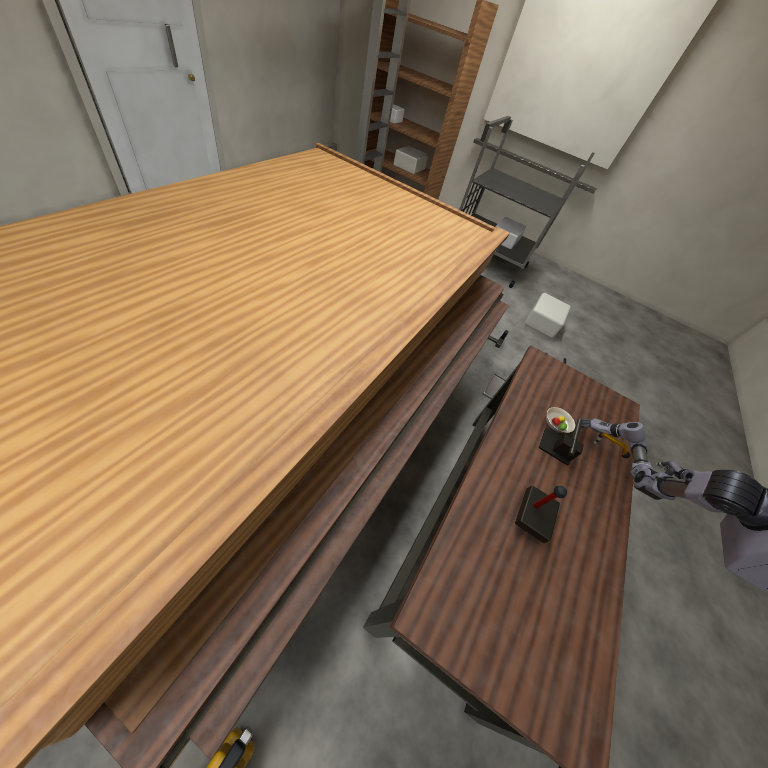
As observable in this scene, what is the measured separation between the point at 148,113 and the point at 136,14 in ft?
2.16

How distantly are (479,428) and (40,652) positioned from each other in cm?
214.4

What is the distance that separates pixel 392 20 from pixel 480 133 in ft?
5.24

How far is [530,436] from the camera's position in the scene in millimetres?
1614

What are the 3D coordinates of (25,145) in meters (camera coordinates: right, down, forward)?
(-2.890, -1.922, 2.637)

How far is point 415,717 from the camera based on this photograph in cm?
153.3

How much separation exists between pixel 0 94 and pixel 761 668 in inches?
251.05

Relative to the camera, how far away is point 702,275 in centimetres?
397.7

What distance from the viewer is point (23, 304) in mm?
1189

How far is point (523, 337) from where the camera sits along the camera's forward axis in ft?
11.46

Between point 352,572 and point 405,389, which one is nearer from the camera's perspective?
point 405,389

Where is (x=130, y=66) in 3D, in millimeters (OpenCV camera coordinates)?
(-2201, -2756, 2841)

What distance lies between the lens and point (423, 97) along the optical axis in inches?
172.95

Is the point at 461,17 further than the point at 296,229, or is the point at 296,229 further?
the point at 461,17

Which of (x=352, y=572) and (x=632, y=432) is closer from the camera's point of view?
(x=632, y=432)

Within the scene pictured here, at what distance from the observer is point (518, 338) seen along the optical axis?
136.43 inches

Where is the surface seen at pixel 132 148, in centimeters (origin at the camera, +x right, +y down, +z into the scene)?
(-242.2, -226.8, 315.2)

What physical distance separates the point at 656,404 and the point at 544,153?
128.40 inches

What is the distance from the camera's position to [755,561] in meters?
0.86

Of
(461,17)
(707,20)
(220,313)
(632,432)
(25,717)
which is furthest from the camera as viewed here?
(461,17)

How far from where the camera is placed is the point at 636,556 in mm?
2237

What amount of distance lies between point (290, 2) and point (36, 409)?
17.162 ft

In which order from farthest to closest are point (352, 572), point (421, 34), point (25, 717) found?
point (421, 34) → point (352, 572) → point (25, 717)
